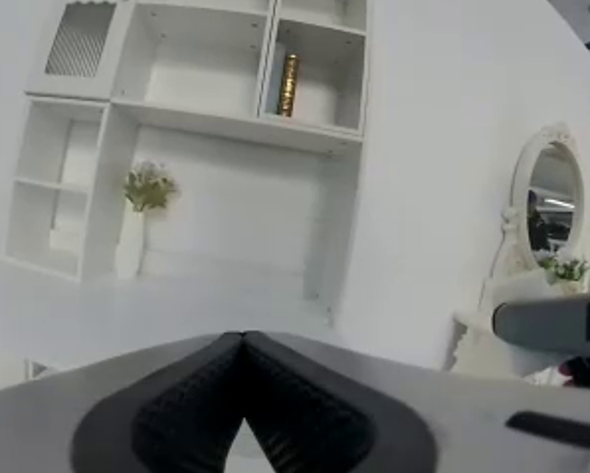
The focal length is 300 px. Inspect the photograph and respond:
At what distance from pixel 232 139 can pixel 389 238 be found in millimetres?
651

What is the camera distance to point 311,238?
1.026 metres

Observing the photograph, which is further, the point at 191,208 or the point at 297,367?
the point at 191,208

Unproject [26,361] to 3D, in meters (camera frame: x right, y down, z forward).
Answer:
(-0.411, 0.219, 0.353)

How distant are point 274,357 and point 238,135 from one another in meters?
0.885

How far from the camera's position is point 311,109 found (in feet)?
3.203

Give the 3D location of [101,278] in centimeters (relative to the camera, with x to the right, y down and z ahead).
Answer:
(-55.5, 13.8, 76.7)

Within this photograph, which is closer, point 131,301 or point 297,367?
point 297,367

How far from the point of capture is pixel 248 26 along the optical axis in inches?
29.52

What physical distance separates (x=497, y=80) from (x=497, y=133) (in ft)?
0.804

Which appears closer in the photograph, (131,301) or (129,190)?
(131,301)

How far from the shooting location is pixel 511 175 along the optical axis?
1.173 m

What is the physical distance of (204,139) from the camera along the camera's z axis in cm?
92.5

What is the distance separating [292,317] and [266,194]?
40.1cm

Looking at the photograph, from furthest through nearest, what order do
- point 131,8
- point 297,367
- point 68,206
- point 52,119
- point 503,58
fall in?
point 503,58, point 68,206, point 52,119, point 131,8, point 297,367

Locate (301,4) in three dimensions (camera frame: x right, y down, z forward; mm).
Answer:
(56, -853, 922)

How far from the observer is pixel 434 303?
1158 millimetres

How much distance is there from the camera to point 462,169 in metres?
1.116

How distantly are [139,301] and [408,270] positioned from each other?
0.912m

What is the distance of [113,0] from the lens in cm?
59.0

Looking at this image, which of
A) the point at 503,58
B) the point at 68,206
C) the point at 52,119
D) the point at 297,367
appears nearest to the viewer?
the point at 297,367

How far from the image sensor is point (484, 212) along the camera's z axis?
1.160 metres

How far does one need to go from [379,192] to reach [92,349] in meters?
0.959
